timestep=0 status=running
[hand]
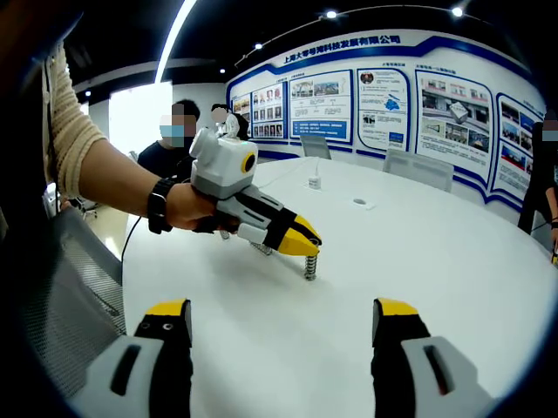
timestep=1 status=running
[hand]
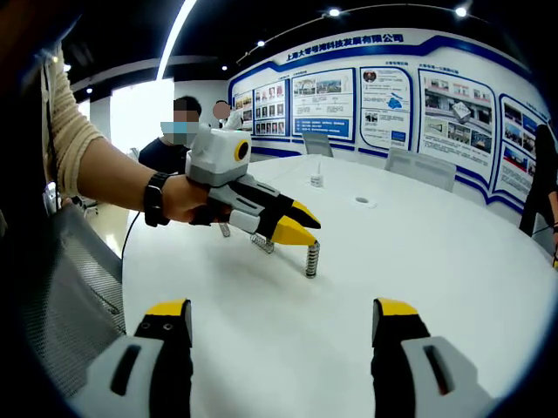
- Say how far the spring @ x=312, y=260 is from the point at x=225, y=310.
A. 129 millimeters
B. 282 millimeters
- A.
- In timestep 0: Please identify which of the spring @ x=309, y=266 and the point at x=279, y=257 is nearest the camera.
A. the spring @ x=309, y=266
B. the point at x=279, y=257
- A.
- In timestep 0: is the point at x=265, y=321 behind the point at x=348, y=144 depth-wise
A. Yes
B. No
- B.
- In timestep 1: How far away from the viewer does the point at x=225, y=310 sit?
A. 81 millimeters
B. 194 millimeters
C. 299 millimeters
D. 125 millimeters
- B.
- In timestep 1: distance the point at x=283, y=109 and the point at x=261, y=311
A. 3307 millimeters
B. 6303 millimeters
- A.
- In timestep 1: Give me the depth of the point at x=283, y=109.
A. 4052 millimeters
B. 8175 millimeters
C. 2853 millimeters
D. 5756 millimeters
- C.
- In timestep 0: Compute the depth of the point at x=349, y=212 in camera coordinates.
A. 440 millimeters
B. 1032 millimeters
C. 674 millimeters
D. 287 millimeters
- A.
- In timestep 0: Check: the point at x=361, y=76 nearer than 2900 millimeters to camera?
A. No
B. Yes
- B.
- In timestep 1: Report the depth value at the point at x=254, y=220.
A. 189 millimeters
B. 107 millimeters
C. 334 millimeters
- A.
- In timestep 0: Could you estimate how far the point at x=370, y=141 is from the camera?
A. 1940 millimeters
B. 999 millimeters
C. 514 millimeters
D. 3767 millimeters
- A.
